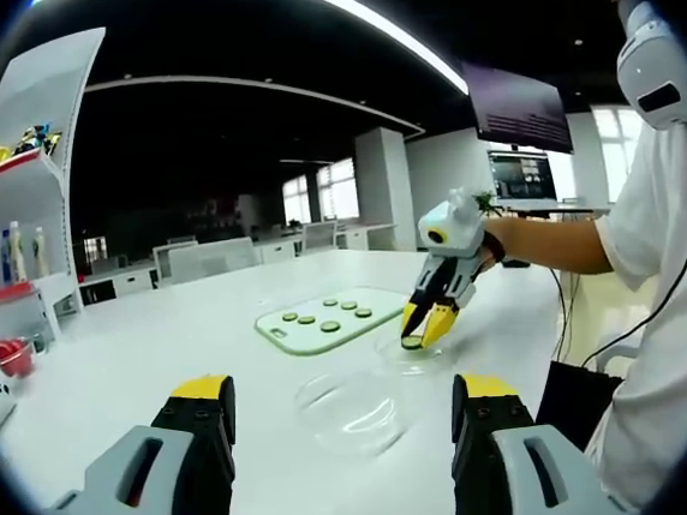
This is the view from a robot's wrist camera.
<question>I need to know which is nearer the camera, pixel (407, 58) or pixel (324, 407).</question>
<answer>pixel (324, 407)</answer>
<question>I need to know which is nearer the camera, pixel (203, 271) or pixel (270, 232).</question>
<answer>pixel (203, 271)</answer>
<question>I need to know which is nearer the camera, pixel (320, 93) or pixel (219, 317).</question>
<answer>pixel (219, 317)</answer>
